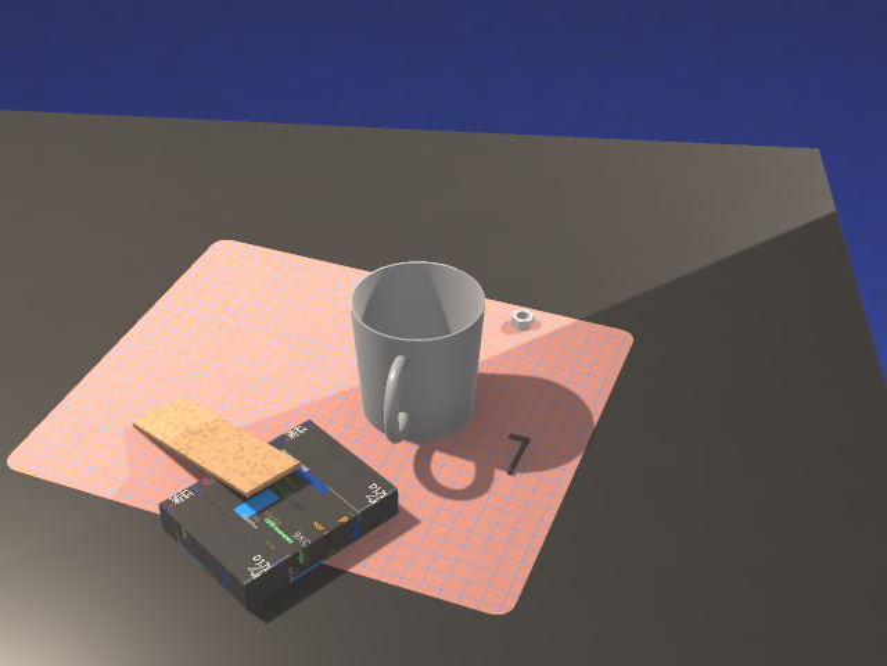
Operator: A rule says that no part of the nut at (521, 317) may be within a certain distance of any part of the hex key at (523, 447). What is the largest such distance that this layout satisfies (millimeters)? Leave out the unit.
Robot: 127
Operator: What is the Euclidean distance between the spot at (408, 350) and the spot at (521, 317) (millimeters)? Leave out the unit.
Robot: 194
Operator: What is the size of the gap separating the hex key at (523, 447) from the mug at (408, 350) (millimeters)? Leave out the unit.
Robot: 34
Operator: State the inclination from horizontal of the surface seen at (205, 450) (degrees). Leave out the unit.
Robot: 13
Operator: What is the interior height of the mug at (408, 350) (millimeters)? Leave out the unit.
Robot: 88
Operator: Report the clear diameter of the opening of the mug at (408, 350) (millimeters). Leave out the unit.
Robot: 92
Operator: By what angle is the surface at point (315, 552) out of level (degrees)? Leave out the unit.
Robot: 90
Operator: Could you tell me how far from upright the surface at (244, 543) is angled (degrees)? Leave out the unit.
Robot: 90
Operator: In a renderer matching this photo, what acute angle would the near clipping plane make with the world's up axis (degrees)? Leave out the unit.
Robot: 37
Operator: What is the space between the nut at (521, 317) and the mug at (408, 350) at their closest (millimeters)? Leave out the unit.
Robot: 79
